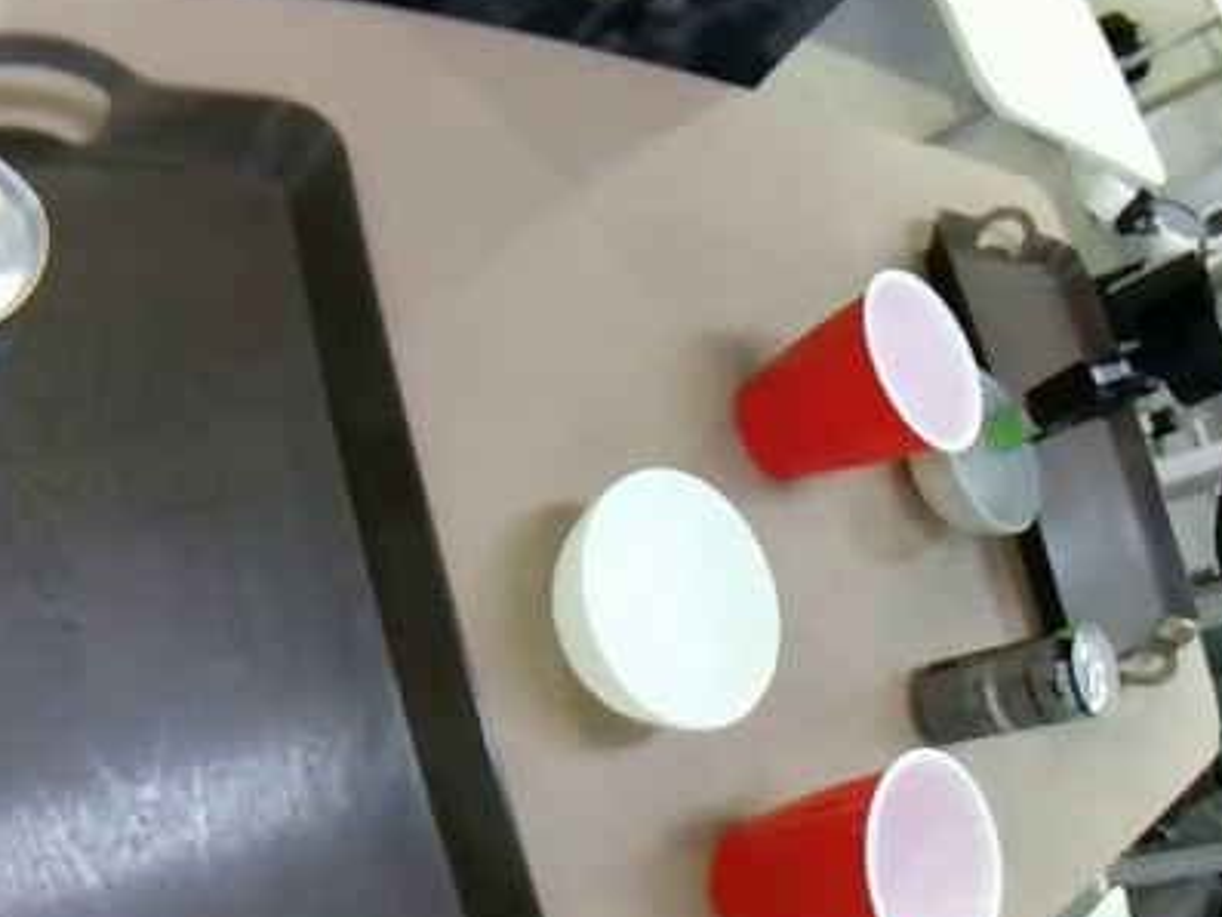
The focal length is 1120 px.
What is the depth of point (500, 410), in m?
0.479
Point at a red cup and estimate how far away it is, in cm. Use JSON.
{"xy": [872, 869], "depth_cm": 42.3}
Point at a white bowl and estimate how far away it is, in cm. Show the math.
Position in the image: (669, 607)
Edge pixels: (664, 469), (664, 724)
Span in pixels = 724 - 469 = 255 px
True span ≈ 10.9 cm
Distance from the camera = focal length · true span / span in pixels = 1120 · 10.9 / 255 = 47.9 cm
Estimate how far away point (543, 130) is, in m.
0.543
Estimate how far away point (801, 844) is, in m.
0.462
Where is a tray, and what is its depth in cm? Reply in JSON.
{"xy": [127, 829], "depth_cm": 31.8}
